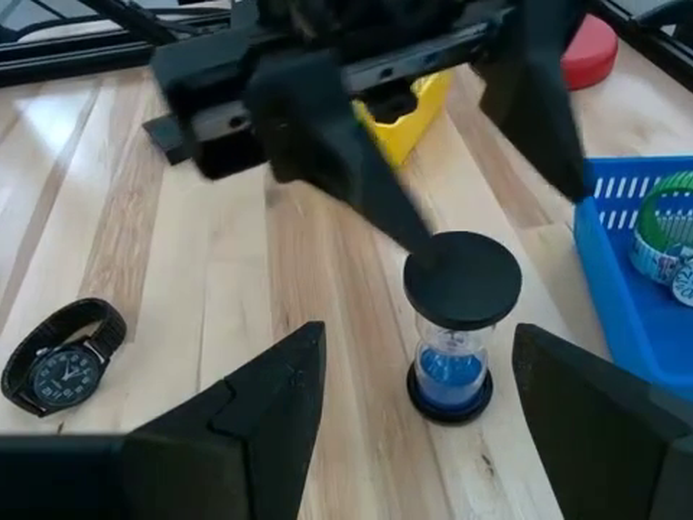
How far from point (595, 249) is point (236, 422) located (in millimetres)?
250

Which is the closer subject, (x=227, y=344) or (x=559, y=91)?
(x=559, y=91)

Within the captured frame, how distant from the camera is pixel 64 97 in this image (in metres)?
0.538

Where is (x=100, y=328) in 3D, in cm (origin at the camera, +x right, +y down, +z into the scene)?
(-14.4, 4.0, 28.4)

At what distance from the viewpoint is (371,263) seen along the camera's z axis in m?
0.322

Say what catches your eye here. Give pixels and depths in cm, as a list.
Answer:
- green-banded watch [689,237]: 28.9 cm
- black wristwatch [62,367]: 26.4 cm

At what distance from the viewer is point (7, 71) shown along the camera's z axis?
56.4cm

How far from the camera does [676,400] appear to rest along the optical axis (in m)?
0.066

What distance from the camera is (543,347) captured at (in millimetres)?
88

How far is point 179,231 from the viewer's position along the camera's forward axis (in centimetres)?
36.6

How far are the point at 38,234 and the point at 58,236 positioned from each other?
0.017 meters

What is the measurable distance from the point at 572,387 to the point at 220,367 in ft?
0.779

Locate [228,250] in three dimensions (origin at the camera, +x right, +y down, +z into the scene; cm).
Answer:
(-8.5, -0.7, 34.7)

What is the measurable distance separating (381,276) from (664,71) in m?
0.374

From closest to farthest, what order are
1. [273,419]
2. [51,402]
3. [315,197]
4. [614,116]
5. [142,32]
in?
[273,419]
[51,402]
[315,197]
[614,116]
[142,32]

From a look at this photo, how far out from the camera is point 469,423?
0.240 meters

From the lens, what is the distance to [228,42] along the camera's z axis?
151 mm
